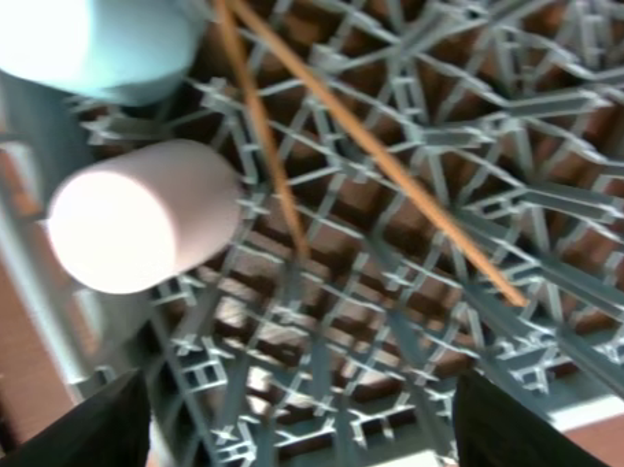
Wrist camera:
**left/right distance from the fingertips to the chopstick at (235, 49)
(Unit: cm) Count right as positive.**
-4.3

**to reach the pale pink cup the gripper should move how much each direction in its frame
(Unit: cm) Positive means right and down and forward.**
-6.9, -0.6, 10.1

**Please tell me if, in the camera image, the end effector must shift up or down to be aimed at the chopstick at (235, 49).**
up

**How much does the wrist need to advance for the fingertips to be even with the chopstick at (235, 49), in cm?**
20.3

